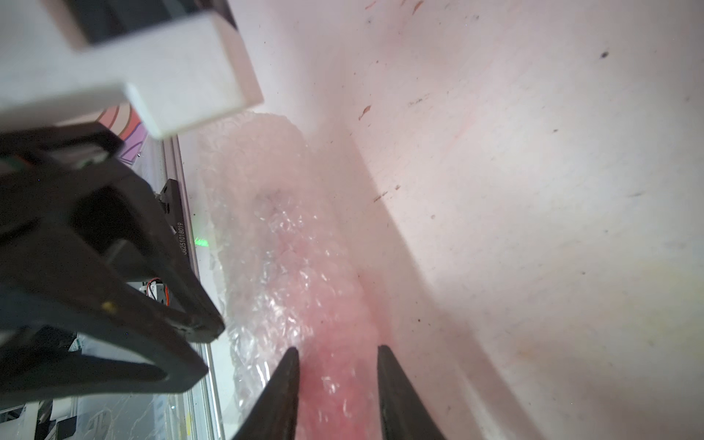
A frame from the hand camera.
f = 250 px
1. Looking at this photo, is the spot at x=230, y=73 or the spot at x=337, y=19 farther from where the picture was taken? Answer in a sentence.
The spot at x=337, y=19 sits farther back.
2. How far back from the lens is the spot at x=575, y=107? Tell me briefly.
Close to 3.8 in.
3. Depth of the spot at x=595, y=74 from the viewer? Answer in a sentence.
The depth is 3.8 in.
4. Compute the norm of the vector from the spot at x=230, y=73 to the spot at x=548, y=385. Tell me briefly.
5.8 in or so.
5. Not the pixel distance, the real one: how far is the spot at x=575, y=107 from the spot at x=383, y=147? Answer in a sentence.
It's about 3.3 in.
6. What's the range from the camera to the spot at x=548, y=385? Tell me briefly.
Approximately 3.6 in.
